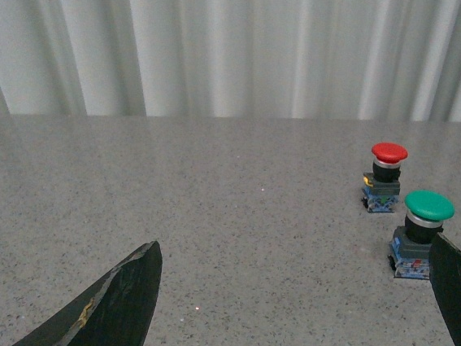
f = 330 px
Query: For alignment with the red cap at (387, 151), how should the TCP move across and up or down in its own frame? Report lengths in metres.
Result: Go 0.131 metres to the right and 0.081 metres down.
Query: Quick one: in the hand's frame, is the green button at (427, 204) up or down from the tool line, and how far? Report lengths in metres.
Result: Move the gripper 0.081 metres down.
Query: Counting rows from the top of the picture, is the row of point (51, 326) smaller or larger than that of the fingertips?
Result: The row number is larger for point (51, 326).
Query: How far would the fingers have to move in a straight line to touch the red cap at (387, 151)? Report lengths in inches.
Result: Roughly 11.4 inches.
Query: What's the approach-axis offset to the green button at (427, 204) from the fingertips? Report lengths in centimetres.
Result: 14.3 centimetres forward.
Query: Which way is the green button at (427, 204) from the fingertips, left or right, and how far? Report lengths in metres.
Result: Best guess: 0.130 metres to the right.
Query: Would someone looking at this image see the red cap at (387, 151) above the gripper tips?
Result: Yes.
